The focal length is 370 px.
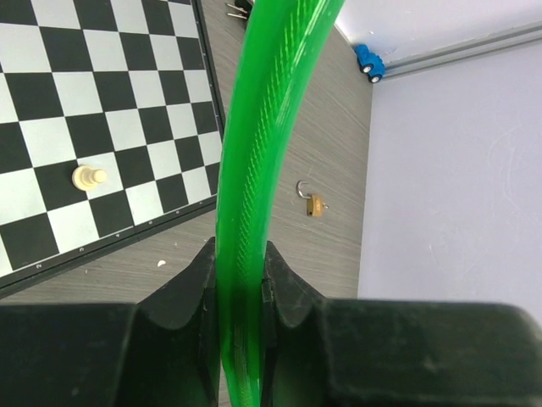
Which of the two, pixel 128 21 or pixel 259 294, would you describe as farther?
pixel 128 21

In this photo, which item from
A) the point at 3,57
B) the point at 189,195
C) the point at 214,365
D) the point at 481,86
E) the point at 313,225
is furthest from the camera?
the point at 481,86

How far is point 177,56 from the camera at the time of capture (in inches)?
15.18

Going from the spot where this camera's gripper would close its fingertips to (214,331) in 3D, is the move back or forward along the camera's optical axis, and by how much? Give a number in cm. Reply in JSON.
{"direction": "back", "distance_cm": 5.3}

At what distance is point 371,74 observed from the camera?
0.84 meters

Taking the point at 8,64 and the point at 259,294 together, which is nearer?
the point at 259,294

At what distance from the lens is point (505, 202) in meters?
0.70

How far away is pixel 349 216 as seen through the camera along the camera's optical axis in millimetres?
762

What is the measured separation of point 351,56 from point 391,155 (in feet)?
0.78

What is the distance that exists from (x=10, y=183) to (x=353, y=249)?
2.100 feet

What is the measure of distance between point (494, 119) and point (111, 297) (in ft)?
2.50

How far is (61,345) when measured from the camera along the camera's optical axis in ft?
0.10

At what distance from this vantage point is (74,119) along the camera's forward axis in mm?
294

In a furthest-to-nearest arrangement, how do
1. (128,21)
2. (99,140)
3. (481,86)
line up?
(481,86) → (128,21) → (99,140)

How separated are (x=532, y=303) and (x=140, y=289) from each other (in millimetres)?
644

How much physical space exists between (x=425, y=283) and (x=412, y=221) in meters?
0.13

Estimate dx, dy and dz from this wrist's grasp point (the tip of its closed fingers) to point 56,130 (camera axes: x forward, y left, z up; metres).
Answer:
(0.133, 0.159, 0.078)

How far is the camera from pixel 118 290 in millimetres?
344

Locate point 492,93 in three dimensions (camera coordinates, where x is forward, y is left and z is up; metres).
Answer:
(0.762, -0.443, 0.220)

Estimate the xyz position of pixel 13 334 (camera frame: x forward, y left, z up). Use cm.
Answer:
(3.1, 2.3, -1.2)

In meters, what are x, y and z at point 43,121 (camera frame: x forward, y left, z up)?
(0.274, 0.179, 0.064)

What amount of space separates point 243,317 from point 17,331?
0.221ft

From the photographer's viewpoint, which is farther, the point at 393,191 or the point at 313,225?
the point at 393,191

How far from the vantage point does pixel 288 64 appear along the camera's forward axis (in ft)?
0.21

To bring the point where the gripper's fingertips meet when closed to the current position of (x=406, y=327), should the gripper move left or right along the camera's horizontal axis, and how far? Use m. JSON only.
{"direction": "right", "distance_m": 0.026}

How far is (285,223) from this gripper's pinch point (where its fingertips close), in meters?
0.43

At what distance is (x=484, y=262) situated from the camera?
69.8 cm
